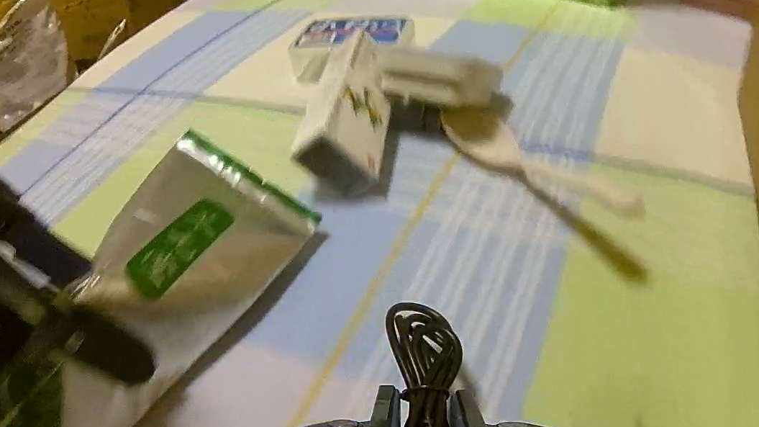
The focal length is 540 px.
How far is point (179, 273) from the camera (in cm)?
19.3
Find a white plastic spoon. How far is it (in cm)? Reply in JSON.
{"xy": [479, 133], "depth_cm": 30.1}
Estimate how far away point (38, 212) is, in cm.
29.2
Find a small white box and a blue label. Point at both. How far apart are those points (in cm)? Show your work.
Small white box: pixel (339, 143), depth ~ 25.5 cm
Blue label: pixel (323, 32), depth ~ 35.8 cm
Gap across the image ~ 11.4 cm
Depth gap = 35.8 - 25.5 = 10.3 cm
Total distance = sqrt(gap across the image**2 + depth gap**2) = sqrt(11.4**2 + 10.3**2) = 15.4 cm
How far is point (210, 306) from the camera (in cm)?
20.4
